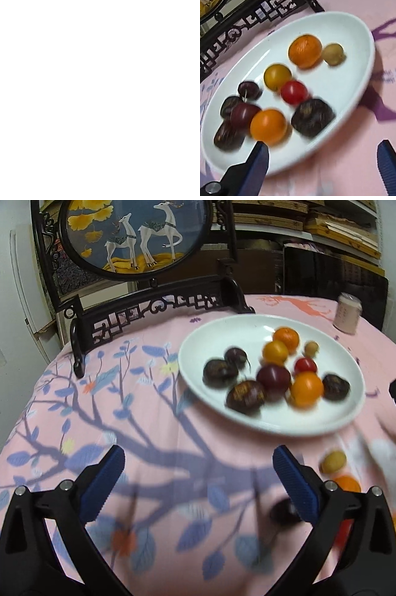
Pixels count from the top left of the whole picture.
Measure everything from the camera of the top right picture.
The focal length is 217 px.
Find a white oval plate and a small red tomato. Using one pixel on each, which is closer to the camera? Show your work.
White oval plate: at (349, 28), depth ≈ 26.6 cm
Small red tomato: at (294, 91), depth ≈ 22.7 cm
Depths: 22.7 < 26.6
Closer: small red tomato
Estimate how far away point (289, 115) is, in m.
0.245
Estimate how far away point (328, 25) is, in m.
0.302
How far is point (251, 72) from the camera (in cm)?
34.8
